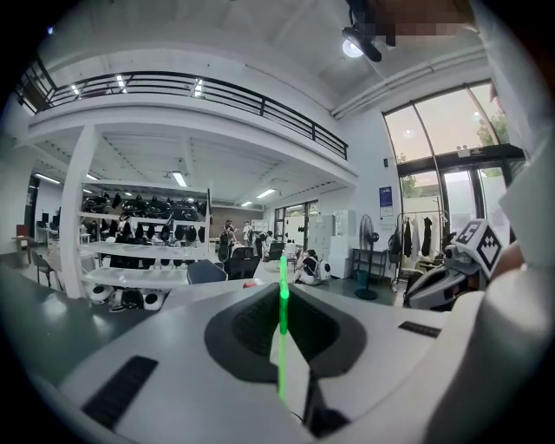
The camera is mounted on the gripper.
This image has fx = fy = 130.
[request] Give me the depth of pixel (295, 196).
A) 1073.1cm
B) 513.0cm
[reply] B
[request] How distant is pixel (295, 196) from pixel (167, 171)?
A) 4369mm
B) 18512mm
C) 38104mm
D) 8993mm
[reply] A
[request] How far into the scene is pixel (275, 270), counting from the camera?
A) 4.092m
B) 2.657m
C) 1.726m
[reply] A
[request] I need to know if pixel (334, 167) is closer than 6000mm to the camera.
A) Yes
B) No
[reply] A
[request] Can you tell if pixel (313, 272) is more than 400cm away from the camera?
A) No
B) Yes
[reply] A
